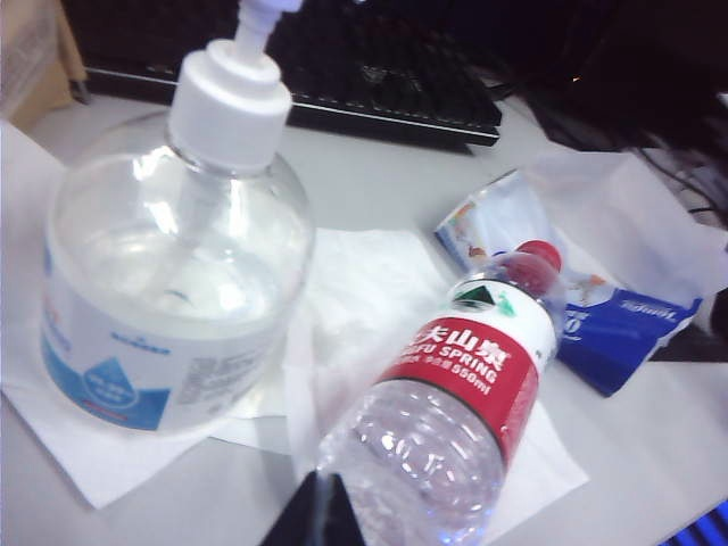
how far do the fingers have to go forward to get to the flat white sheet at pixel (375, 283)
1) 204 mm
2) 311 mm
1) 204 mm
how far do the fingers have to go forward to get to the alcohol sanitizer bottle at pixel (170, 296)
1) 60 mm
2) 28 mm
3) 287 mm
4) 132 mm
1) 60 mm
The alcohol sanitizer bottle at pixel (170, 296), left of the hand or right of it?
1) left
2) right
1) left
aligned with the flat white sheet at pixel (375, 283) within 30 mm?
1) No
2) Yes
1) No
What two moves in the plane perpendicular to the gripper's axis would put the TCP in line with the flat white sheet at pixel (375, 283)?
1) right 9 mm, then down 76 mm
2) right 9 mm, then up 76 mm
1) right 9 mm, then down 76 mm
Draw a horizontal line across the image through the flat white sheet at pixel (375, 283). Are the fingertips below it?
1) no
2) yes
2) yes
